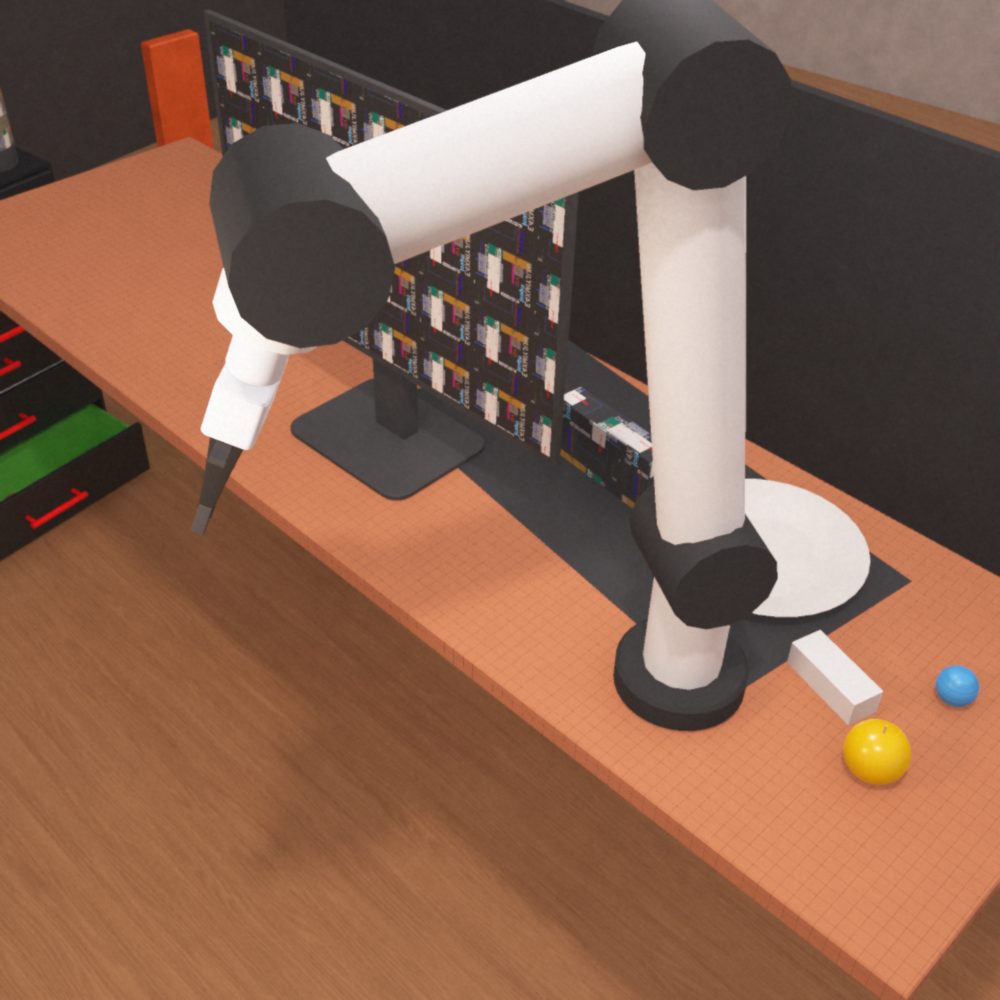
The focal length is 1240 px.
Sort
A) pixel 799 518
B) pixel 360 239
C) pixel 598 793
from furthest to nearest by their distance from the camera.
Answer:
pixel 598 793 > pixel 799 518 > pixel 360 239

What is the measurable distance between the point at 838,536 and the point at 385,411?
0.59m

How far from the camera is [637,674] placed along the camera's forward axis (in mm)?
1274

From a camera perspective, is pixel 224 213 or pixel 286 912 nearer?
pixel 224 213

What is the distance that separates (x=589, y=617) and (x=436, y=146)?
0.70 meters

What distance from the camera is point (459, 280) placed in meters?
1.36

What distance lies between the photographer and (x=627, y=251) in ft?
6.53

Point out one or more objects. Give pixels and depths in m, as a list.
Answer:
- block (834, 677): 1.282 m
- ball (957, 686): 1.270 m

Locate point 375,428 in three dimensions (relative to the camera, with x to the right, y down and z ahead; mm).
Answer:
(-163, -94, 1624)

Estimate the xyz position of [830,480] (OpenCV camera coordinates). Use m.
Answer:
(0.507, -0.030, 1.902)

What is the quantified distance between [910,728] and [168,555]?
1.67m

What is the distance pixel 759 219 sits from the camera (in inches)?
69.87

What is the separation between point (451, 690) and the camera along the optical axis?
7.442ft

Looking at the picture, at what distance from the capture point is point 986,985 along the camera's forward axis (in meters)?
1.85

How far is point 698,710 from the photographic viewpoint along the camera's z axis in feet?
4.07

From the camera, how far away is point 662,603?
1.21 m

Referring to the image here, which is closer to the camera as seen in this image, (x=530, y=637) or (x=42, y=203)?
(x=530, y=637)

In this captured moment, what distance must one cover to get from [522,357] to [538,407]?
5.9 cm
